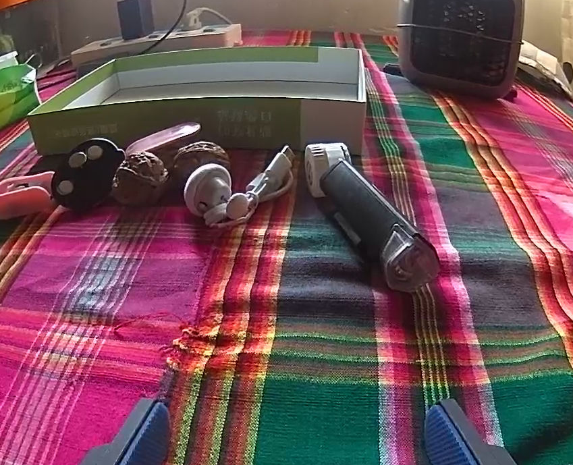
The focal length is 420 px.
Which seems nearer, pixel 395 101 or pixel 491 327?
pixel 491 327

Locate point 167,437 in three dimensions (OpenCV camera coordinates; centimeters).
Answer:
(-3.4, 5.6, 10.2)

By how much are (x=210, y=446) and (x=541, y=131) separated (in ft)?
1.170

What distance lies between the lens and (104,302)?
157 millimetres

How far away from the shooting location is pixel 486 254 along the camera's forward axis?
0.170m

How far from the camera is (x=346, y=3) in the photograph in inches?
24.40

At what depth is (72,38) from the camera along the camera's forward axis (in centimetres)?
65.8

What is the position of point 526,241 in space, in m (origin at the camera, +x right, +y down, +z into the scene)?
(0.119, 0.001, 0.183)

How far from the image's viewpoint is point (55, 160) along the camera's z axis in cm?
26.8

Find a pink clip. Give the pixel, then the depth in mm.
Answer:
[17,196], 208 mm

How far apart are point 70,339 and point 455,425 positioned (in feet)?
0.449

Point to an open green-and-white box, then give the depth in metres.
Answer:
[203,98], 0.240 metres

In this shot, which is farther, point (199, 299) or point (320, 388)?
point (199, 299)

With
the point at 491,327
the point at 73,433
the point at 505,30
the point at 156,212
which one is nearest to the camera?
the point at 73,433

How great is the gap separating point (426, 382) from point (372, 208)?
2.72 inches

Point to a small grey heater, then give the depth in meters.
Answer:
(459, 28), 0.328 meters

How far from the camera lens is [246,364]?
5.19 inches

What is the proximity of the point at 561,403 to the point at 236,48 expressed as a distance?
1.188 feet

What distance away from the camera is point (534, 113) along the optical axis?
1.156 feet

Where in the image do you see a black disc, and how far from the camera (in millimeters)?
(85, 173), 214 millimeters

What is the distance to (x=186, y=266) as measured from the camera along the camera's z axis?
17.2cm
